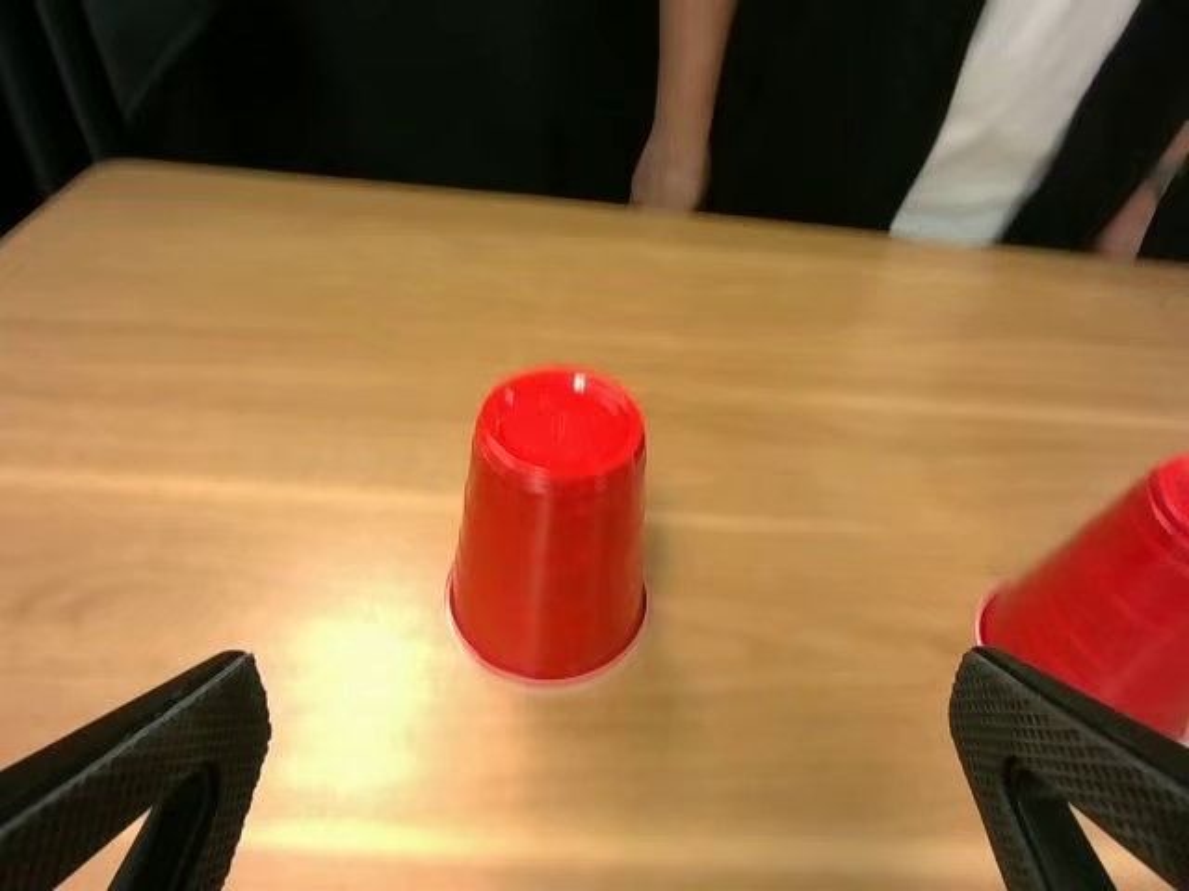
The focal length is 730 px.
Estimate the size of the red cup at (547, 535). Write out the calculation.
Actual size ≈ 13.2 cm
Opposite edges: (547, 370), (547, 680)
Apparent size = 680 - 370 = 310 px
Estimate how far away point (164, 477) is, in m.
0.372
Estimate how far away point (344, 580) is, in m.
0.341
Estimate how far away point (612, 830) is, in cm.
27.5
